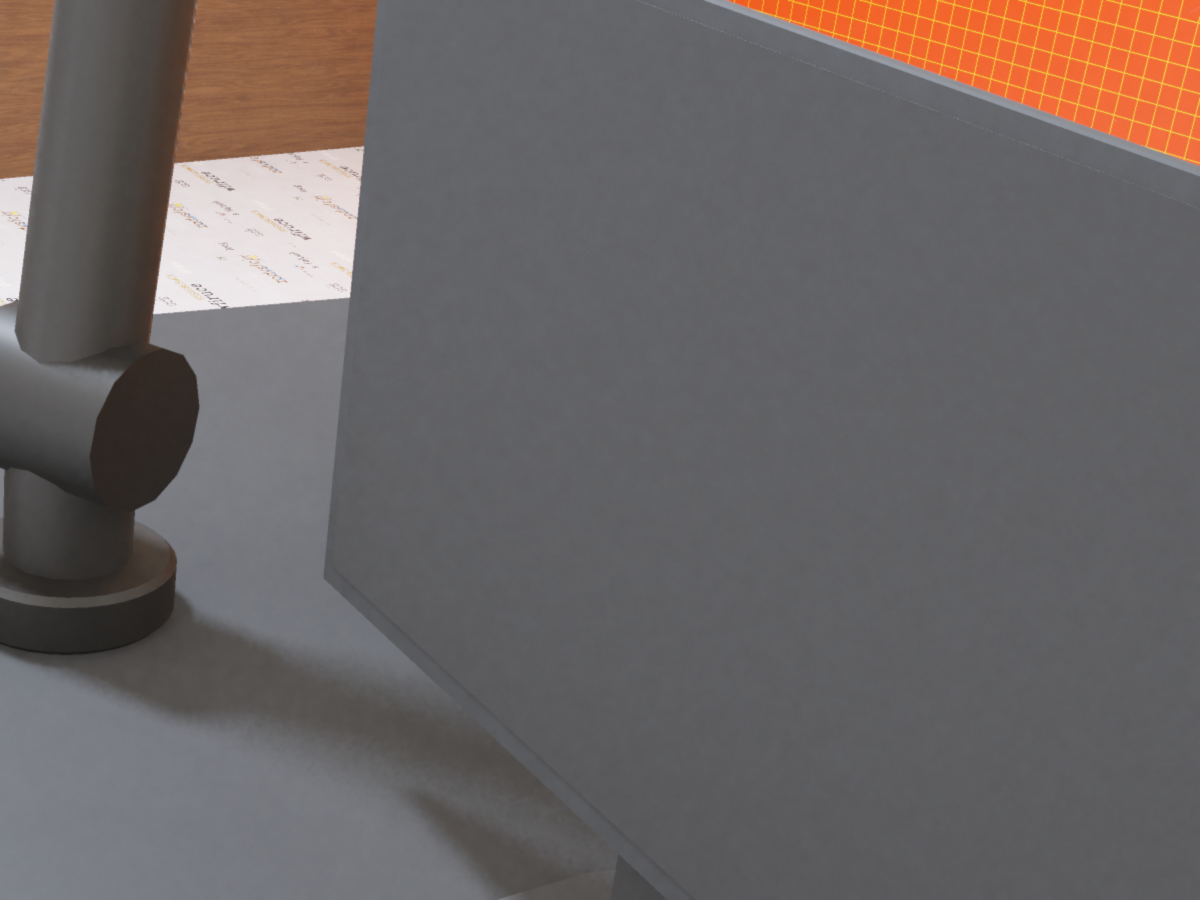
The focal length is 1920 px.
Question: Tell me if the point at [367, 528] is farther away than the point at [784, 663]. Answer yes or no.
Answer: Yes.

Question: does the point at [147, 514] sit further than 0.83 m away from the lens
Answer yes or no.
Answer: Yes.

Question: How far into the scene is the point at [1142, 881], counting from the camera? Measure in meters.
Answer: About 0.554 m.

